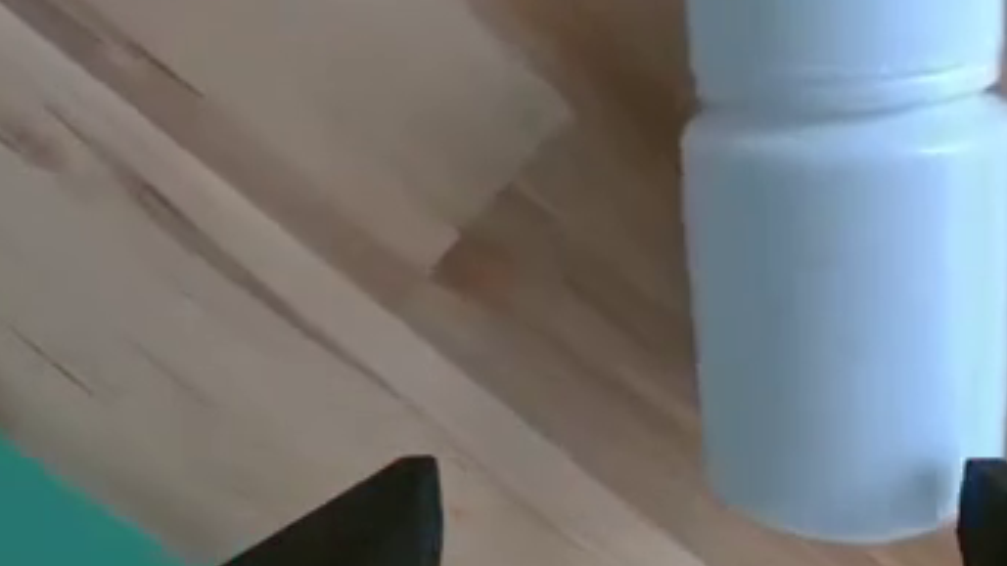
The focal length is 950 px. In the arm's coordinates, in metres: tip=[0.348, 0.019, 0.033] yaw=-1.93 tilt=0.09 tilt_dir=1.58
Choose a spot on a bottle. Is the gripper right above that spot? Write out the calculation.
Bottle: at (852, 136)
Where the gripper would land: (716, 438)
Offset right in the picture ~ 0.013 m
Offset up in the picture ~ 0.040 m
Picture right, in the arm's axes = (cos(yaw), sin(yaw)) = (cos(-1.93), sin(-1.93)) = (-0.352, -0.936)
Picture up, in the arm's axes = (-sin(yaw), cos(yaw)) = (0.936, -0.352)
Move = offset right * picture right + offset up * picture up = 0.013 * (-0.352, -0.936) + 0.040 * (0.936, -0.352) = (0.033, -0.026) m
Target = tip + move = (0.348, 0.019) + (0.033, -0.026) = (0.381, -0.007) m
Length of the move = sqrt(0.033**2 + (-0.026)**2) = 0.042 m
Lined up (within 0.02 m)? 0.042 >= 0.02, so no
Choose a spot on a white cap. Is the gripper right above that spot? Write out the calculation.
White cap: at (826, 10)
Where the gripper would land: (716, 438)
Offset right in the picture ~ 0.009 m
Offset up in the picture ~ 0.053 m
Picture right, in the arm's axes = (cos(yaw), sin(yaw)) = (cos(-1.93), sin(-1.93)) = (-0.352, -0.936)
Picture up, in the arm's axes = (-sin(yaw), cos(yaw)) = (0.936, -0.352)
Move = offset right * picture right + offset up * picture up = 0.009 * (-0.352, -0.936) + 0.053 * (0.936, -0.352) = (0.046, -0.027) m
Target = tip + move = (0.348, 0.019) + (0.046, -0.027) = (0.394, -0.008) m
Length of the move = sqrt(0.046**2 + (-0.027)**2) = 0.053 m
Lined up (within 0.02 m)? 0.053 >= 0.02, so no
